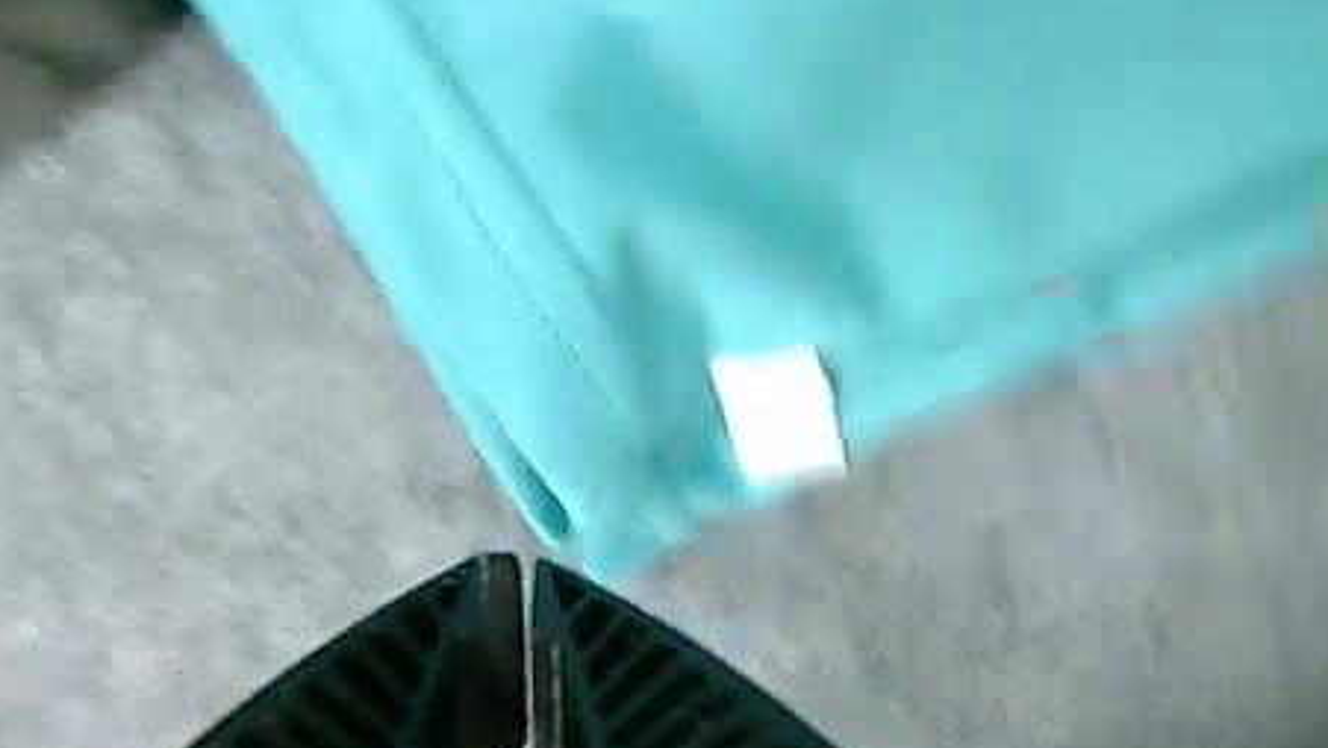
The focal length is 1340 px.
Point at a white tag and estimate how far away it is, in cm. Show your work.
Position in the image: (778, 416)
Opposite edges: (765, 355), (795, 484)
Apparent size = sqrt((795 - 765)**2 + (484 - 355)**2) = 132 px
Real size ~ 1.9 cm
Distance = focal length * real size / apparent size = 1340 * 1.9 / 132 = 19.3 cm
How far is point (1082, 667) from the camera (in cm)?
19.9
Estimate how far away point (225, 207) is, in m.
0.19
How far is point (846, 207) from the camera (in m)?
0.18
